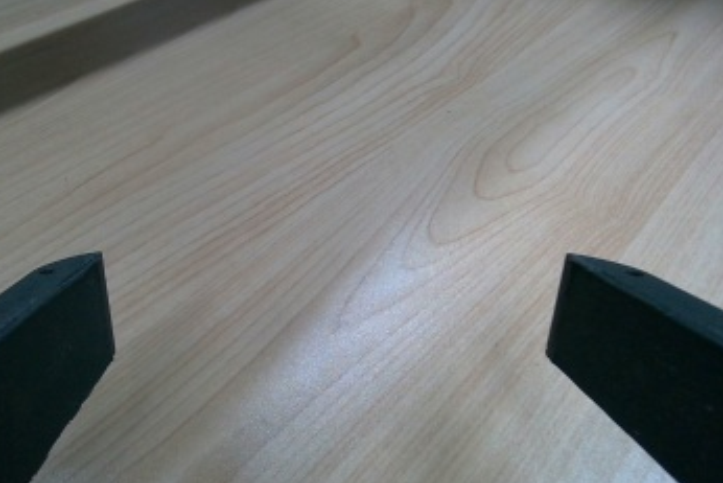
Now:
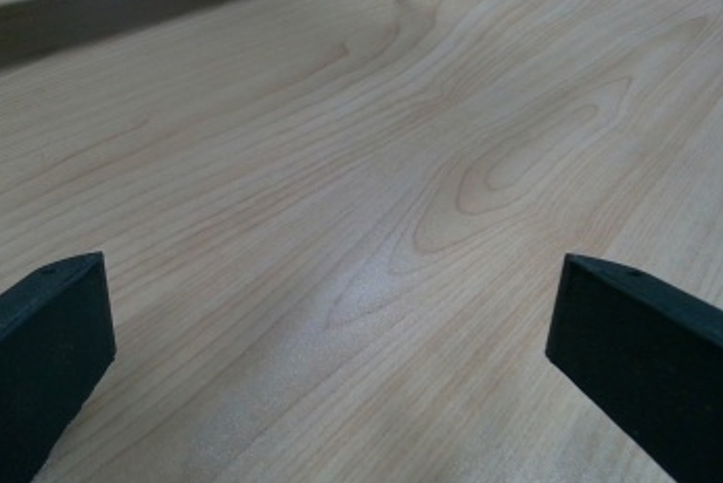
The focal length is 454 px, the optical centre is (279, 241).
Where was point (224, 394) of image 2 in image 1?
[236, 399]
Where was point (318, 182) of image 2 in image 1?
[329, 181]
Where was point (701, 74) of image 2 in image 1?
out of view
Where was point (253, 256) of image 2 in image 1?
[264, 260]
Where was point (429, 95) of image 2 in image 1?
[445, 78]
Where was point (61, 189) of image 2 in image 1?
[82, 210]
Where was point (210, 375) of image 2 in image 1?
[222, 381]
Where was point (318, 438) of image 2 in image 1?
[329, 440]
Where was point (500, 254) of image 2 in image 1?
[522, 239]
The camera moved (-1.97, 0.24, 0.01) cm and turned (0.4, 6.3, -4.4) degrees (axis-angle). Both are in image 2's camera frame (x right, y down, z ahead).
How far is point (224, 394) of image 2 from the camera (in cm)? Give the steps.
Same point in image 1: (236, 399)
Lens distortion: small
With the camera's turn undone = (236, 399) rotated by (-0.4, -6.3, 4.4) degrees = (172, 400)
Disparity in x = 172 - 224 = -52 px
Pixels from centre = 172 - 279 = -107 px
Depth = (focal length * move right - pixels from centre * move ahead) / disparity = (454 * (-1.97) - (-107) * 0.01) / (-52) = (-894.38 - (-1.07)) / (-52) = -893.31 / (-52) = 17.2 cm
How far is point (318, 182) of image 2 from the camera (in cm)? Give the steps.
Same point in image 1: (329, 181)
Lens distortion: small
With the camera's turn undone = (329, 181) rotated by (-0.4, -6.3, 4.4) degrees = (283, 187)
Disparity in x = 283 - 318 = -35 px
Pixels from centre = 283 - 279 = 4 px
Depth = (focal length * move right - pixels from centre * move ahead) / disparity = (454 * (-1.97) - 4 * 0.01) / (-35) = (-894.38 - 0.04) / (-35) = -894.42 / (-35) = 25.6 cm
